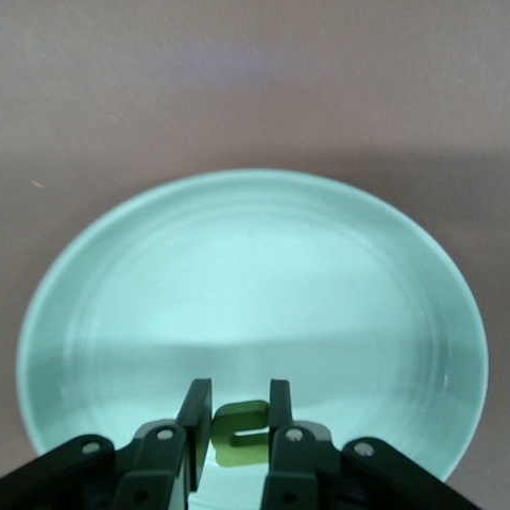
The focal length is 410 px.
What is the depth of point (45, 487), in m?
0.10
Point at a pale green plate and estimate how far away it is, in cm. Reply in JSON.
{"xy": [241, 278], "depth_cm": 18.0}
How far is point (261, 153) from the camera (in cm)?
17.0
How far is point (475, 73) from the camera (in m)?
0.16
